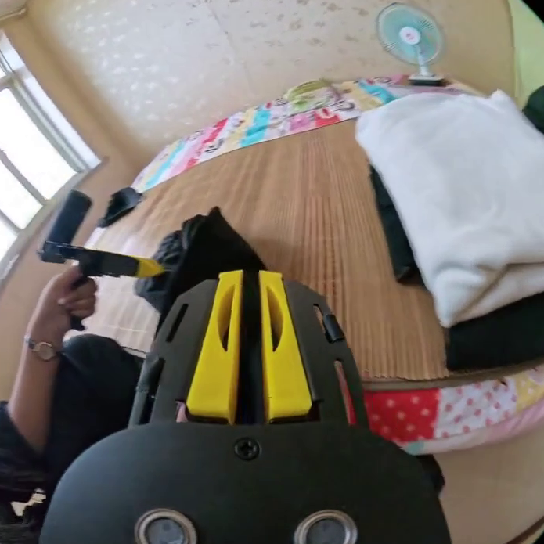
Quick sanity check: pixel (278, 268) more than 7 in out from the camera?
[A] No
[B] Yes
B
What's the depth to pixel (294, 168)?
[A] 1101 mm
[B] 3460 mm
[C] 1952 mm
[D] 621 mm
D
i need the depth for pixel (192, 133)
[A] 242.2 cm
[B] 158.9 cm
B
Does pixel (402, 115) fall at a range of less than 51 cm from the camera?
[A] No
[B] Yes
B
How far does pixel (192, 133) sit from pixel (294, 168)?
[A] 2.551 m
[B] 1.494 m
B
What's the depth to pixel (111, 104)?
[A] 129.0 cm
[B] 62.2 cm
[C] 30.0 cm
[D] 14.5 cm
A
